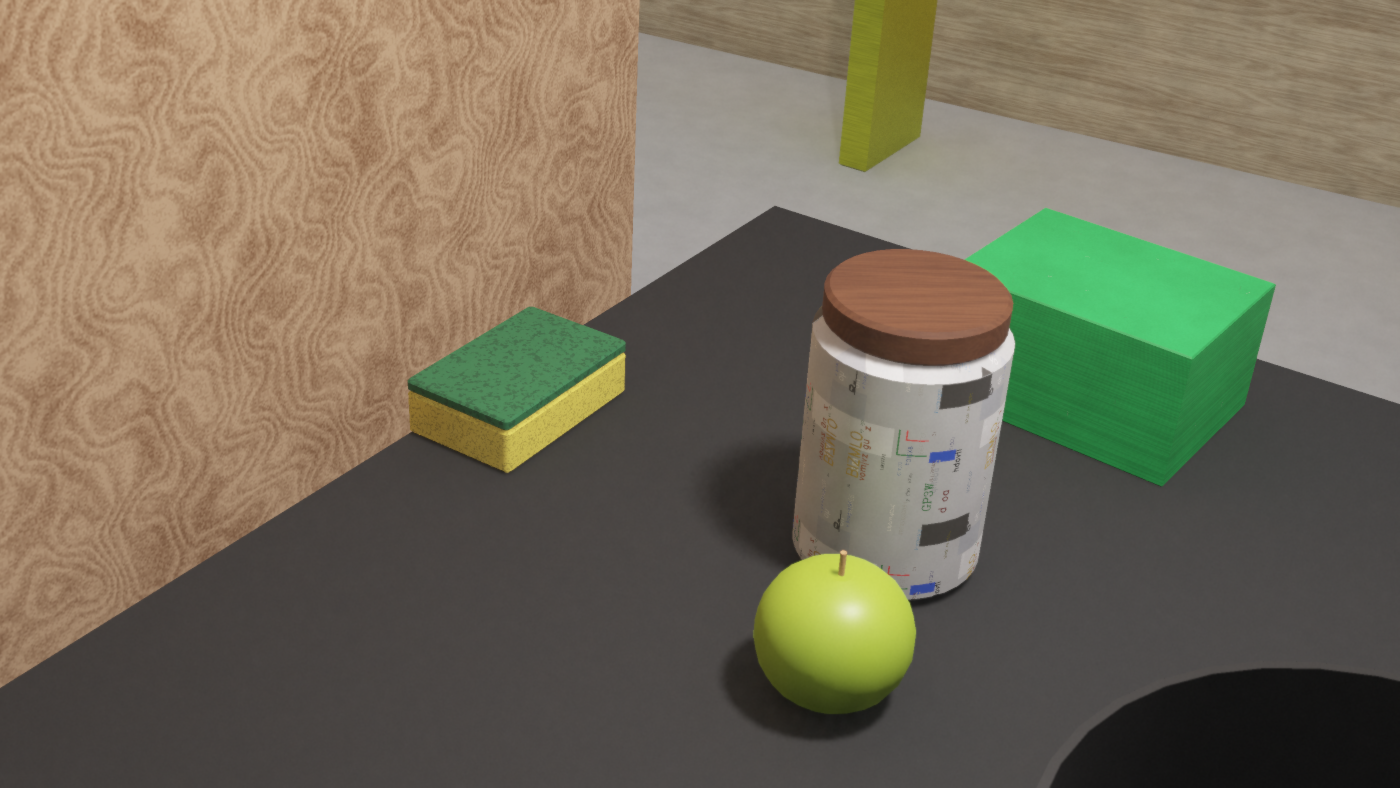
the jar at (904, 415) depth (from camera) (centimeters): 63
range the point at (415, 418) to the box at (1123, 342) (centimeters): 34
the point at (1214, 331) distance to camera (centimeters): 75
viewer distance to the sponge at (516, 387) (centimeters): 76
